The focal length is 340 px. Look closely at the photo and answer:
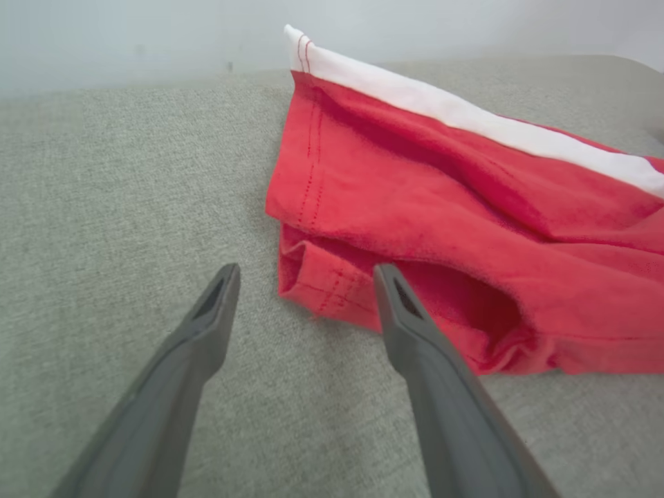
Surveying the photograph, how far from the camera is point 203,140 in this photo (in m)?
0.16

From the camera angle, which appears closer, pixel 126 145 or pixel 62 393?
pixel 62 393

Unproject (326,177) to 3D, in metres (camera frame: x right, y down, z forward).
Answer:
(-0.003, -0.031, 0.147)

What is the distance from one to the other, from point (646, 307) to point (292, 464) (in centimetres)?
13.7

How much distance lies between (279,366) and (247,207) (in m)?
0.07

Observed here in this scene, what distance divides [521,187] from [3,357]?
0.21m

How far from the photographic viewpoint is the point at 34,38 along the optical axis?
23.1 cm

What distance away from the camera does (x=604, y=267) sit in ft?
0.45

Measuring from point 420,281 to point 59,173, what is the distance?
15.3 centimetres

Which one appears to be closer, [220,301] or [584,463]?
[220,301]

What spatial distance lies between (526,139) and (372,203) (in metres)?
0.11

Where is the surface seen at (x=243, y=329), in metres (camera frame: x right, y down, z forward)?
(-0.029, 0.026, 0.108)

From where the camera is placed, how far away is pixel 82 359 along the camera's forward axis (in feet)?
0.30

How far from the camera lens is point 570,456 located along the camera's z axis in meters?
0.11

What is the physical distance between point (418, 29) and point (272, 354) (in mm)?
456

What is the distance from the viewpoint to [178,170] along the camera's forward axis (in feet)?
0.46

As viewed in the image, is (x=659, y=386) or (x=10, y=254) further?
(x=659, y=386)

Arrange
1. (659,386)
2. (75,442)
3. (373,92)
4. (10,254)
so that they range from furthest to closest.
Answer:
(373,92) → (659,386) → (10,254) → (75,442)

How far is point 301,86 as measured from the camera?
183 millimetres

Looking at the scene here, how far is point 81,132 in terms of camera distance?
145mm

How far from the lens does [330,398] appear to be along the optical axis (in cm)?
10.4

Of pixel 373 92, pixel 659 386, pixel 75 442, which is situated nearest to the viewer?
pixel 75 442

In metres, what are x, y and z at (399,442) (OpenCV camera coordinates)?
(0.020, 0.057, 0.102)
